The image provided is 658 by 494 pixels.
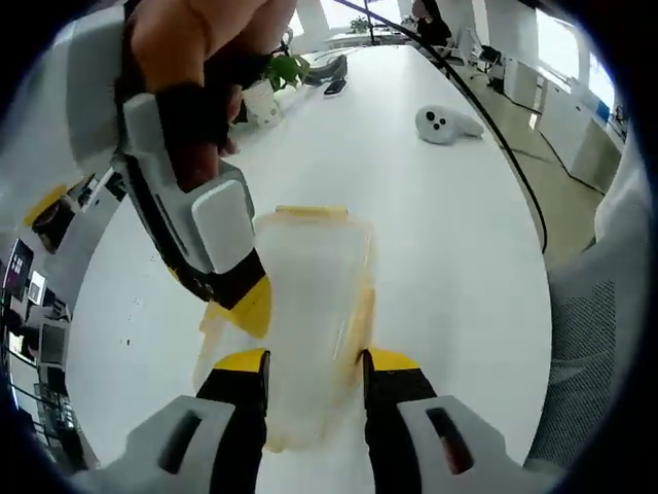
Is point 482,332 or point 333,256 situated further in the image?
point 333,256

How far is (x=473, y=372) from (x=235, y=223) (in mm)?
212

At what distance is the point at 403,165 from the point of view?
0.910 ft

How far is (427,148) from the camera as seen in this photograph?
0.286 metres

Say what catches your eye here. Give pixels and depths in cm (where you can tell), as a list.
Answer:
- white table (443,237): 21.0 cm
- clear container (309,309)

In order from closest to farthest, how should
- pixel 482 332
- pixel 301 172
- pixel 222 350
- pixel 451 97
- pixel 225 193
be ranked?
1. pixel 225 193
2. pixel 482 332
3. pixel 222 350
4. pixel 301 172
5. pixel 451 97

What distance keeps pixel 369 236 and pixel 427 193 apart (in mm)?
97

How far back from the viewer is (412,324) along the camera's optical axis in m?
0.176

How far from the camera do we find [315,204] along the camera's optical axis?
0.275m

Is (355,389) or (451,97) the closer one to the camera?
(355,389)

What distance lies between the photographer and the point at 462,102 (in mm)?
356

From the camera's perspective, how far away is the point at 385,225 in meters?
0.235

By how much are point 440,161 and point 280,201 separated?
242 mm

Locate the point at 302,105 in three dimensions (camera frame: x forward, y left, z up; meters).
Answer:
(0.471, 0.055, 0.370)

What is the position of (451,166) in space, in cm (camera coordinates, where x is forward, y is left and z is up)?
(25.8, -18.4, 12.0)

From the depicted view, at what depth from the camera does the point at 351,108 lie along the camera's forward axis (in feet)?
1.324

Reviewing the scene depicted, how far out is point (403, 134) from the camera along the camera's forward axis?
317 mm

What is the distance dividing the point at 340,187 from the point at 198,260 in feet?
0.783
